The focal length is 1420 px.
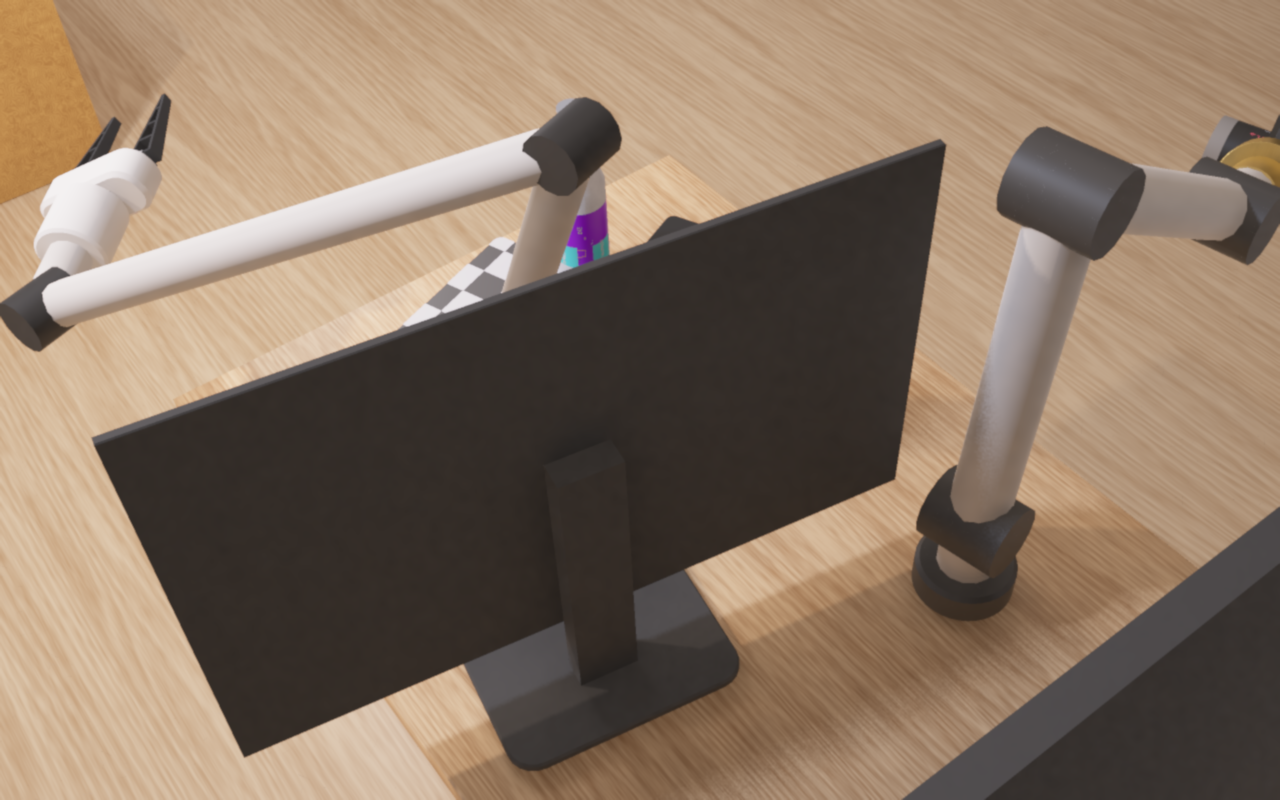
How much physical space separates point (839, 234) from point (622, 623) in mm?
385

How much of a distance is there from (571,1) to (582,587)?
2392 millimetres

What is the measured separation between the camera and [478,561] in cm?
109.3

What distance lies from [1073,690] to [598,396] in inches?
19.64

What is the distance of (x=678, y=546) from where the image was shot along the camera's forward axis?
1.21m

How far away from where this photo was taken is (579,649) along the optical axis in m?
1.19

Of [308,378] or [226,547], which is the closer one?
[308,378]

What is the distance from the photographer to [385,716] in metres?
2.01

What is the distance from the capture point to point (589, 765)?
3.906 ft

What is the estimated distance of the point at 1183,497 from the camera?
87.66 inches

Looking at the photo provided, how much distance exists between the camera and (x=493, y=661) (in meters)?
1.25

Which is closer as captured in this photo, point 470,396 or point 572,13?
point 470,396

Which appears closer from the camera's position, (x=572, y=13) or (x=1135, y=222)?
(x=1135, y=222)

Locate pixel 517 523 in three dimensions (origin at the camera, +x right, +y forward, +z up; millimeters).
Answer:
(-94, 1084, -94)

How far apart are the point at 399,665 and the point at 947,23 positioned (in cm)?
243.9

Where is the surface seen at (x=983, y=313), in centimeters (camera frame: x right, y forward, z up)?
(61.1, 252.3, 15.4)

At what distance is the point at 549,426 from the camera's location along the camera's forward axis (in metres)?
1.03
